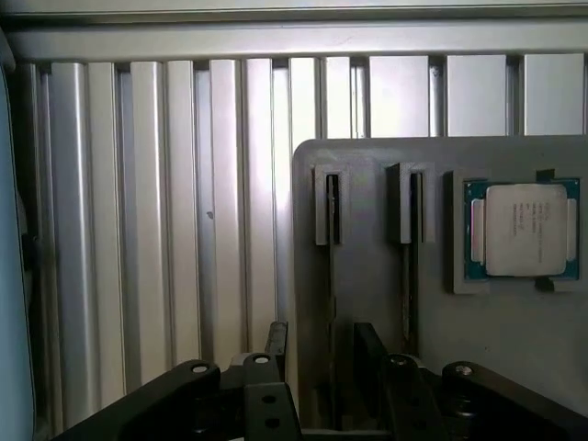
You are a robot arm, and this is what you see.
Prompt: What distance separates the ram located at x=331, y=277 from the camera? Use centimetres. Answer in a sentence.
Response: The distance between the lens and the ram located at x=331, y=277 is 17.3 cm.

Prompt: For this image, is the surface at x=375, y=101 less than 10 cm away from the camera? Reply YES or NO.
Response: NO

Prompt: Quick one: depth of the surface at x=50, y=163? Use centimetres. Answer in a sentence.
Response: The surface at x=50, y=163 sits 18.6 cm from the camera.

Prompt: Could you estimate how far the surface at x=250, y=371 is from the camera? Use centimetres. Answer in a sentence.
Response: In camera coordinates, the surface at x=250, y=371 has a depth of 10.0 cm.

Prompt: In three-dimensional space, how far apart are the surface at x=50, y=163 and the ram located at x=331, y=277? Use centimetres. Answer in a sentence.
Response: In the real scene, the surface at x=50, y=163 and the ram located at x=331, y=277 are separated by 15.5 cm, point to point.

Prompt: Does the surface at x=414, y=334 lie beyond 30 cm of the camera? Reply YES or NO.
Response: NO

